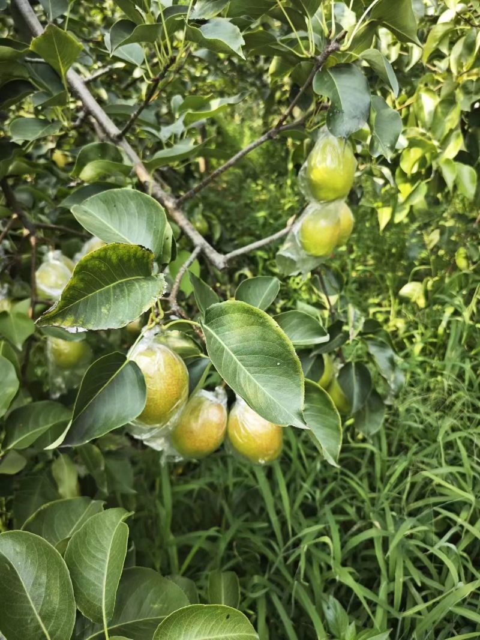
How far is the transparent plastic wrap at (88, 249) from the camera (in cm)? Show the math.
Edge pixels: (73, 260), (103, 241)
Physical size ≈ 7.3 cm
Size in pixels = √((103 - 73)² + (260 - 241)²) = 36 px
Focal length ≈ 490 px
Depth = focal length · physical size / size in pixels = 490 · 7.3 / 36 = 99.4 cm
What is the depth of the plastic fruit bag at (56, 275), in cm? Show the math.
Edge pixels: (64, 255), (42, 293)
Physical size ≈ 9.1 cm
Size in pixels = √((64 - 42)² + (293 - 255)²) = 44 px
Depth = focal length · physical size / size in pixels = 490 · 9.1 / 44 = 101.3 cm
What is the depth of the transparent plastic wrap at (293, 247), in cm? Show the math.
Edge pixels: (333, 202), (290, 276)
Physical size ≈ 16.6 cm
Size in pixels = √((333 - 290)² + (276 - 202)²) = 86 px
Depth = focal length · physical size / size in pixels = 490 · 16.6 / 86 = 94.6 cm
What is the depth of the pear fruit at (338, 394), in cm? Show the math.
Edge pixels: (330, 382), (347, 413)
Physical size ≈ 7.7 cm
Size in pixels = √((347 - 330)² + (413 - 382)²) = 35 px
Depth = focal length · physical size / size in pixels = 490 · 7.7 / 35 = 107.8 cm
